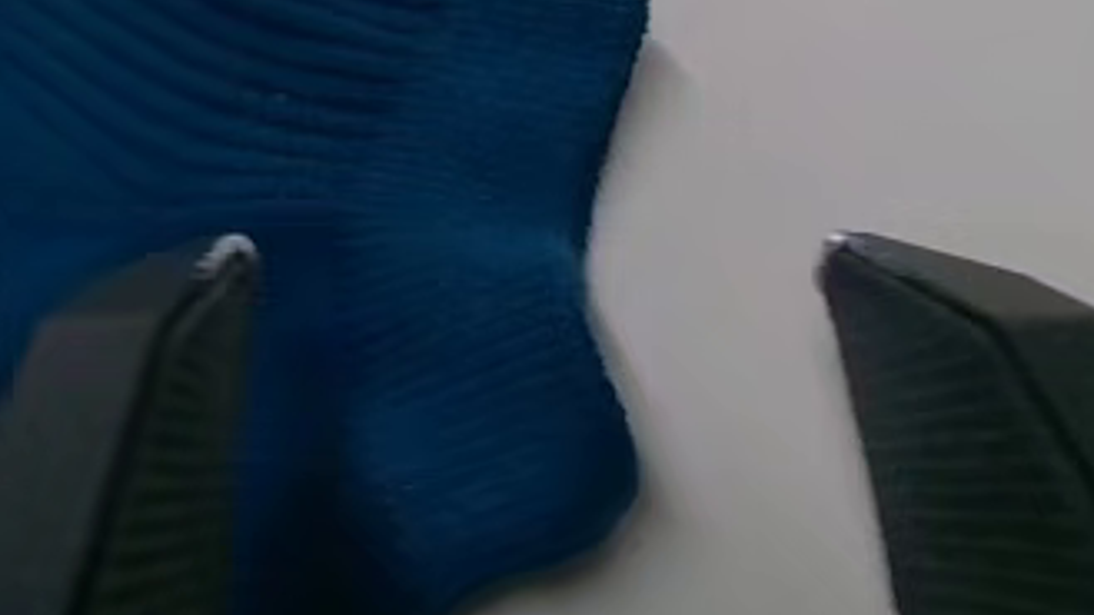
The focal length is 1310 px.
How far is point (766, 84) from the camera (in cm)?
13.1
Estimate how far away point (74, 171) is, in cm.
13.1
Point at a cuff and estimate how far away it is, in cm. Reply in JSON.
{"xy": [507, 147], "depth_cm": 13.0}
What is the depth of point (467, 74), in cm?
13.5
